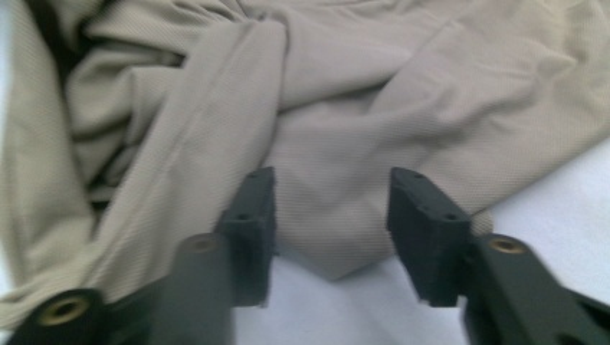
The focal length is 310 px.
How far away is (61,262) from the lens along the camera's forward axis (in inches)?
4.18

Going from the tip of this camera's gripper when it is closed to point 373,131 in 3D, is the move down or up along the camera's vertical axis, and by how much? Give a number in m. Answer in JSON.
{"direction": "up", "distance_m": 0.023}

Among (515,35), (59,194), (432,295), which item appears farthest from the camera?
(515,35)

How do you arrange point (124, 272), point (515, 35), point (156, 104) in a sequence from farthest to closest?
point (515, 35), point (156, 104), point (124, 272)

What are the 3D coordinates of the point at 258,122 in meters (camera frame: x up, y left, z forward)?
(0.021, 0.020, 0.133)

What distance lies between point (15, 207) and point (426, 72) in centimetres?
18.4

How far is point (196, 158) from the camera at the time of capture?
0.390 ft

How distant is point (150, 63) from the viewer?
0.167 meters

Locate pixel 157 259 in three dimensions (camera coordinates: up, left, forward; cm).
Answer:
(-2.9, 4.9, 10.4)

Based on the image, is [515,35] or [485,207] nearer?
[485,207]

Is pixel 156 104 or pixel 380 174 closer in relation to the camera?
pixel 380 174

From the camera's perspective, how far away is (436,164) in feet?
0.430

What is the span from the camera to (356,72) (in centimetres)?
16.0

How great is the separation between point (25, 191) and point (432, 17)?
22.8 cm

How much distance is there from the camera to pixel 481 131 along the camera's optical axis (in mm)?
140

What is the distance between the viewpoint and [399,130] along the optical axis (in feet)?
0.424

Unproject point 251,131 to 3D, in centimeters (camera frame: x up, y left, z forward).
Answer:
(1.7, 2.2, 13.0)

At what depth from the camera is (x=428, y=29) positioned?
0.192 metres

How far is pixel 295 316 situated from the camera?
0.377ft

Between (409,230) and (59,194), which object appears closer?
(409,230)

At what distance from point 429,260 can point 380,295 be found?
56 millimetres

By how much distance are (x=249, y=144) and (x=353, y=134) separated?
42mm

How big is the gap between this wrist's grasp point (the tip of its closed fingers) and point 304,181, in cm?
1.0

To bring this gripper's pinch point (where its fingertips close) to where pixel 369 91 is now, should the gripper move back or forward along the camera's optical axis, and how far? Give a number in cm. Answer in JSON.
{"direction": "forward", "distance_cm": 4.9}

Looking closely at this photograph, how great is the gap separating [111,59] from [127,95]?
28 millimetres

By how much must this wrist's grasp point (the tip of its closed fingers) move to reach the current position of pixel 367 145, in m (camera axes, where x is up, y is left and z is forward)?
(0.017, -0.016, 0.013)

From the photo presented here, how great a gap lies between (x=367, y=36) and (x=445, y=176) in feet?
0.334
